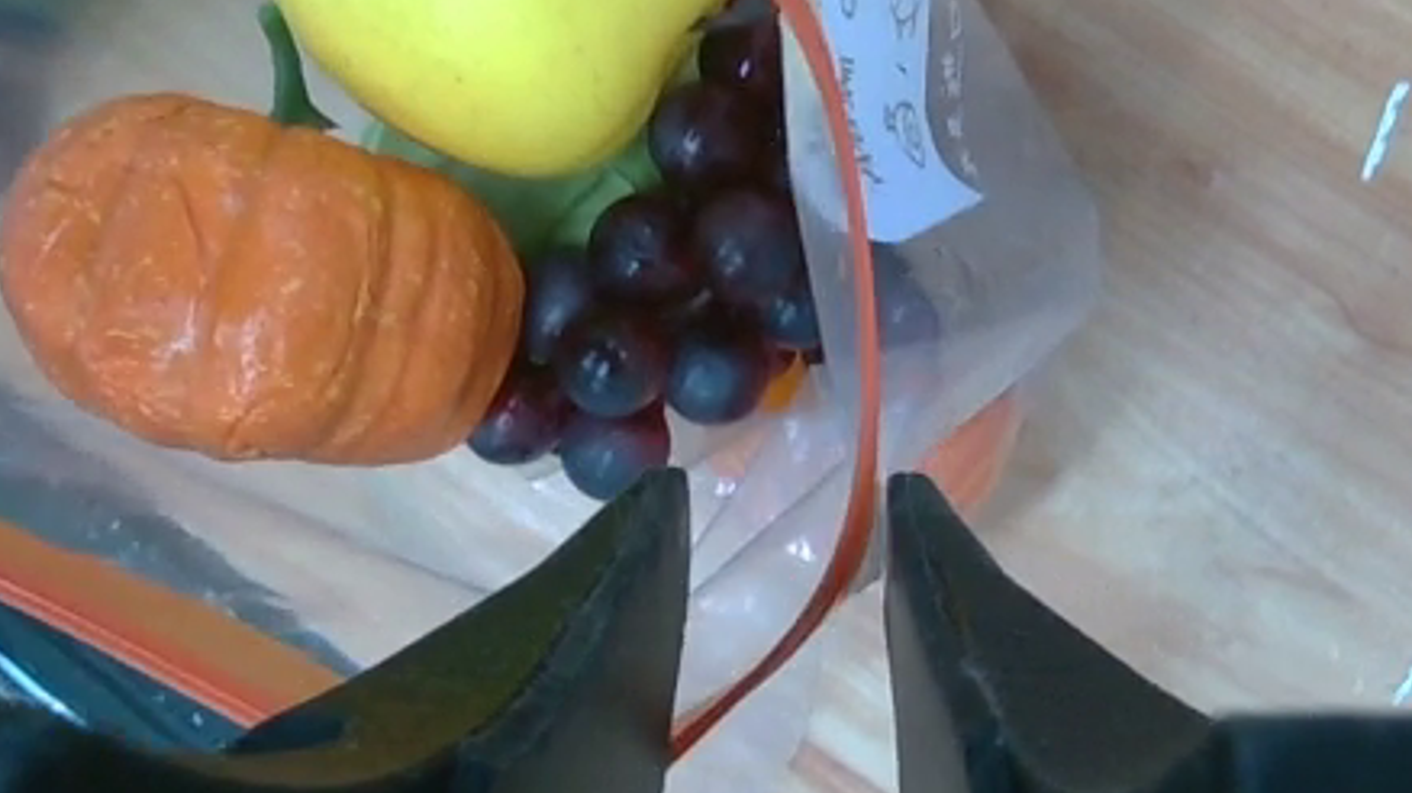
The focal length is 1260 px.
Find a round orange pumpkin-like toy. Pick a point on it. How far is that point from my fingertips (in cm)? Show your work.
Where the fingertips would meet: at (783, 505), depth ~ 14.9 cm
Round orange pumpkin-like toy: at (243, 285), depth ~ 17.8 cm
Forward = object depth - fingertip depth = 17.8 - 14.9 = 2.9 cm
Right of the fingertips ~ -7.8 cm
Down from the fingertips ~ -2.7 cm
Total distance = sqrt(forward**2 + right**2 + down**2) = sqrt(2.9**2 + (-7.8)**2 + (-2.7)**2) = 8.7 cm
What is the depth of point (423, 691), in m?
0.08
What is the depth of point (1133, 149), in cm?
33.6
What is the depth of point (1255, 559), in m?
0.33
